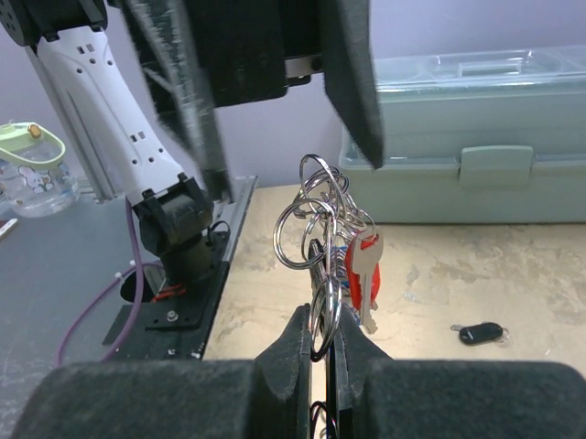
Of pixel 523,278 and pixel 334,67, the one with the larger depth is pixel 523,278.
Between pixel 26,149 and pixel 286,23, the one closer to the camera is pixel 286,23.
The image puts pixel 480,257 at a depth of 20.8 inches.
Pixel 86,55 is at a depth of 17.3 inches.
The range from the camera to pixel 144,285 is 22.5 inches.
